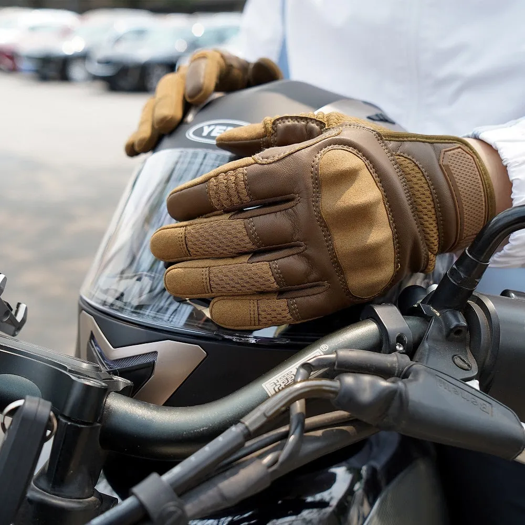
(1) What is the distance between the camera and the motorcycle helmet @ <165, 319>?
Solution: 0.627 metres from the camera.
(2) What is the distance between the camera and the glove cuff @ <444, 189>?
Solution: 0.603 metres from the camera.
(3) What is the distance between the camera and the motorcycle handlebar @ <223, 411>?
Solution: 0.532 metres from the camera.
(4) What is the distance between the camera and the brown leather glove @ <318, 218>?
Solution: 0.570 metres from the camera.
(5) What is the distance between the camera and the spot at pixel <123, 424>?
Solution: 0.530 metres from the camera.
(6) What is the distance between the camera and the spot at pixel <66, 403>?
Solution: 0.508 metres from the camera.
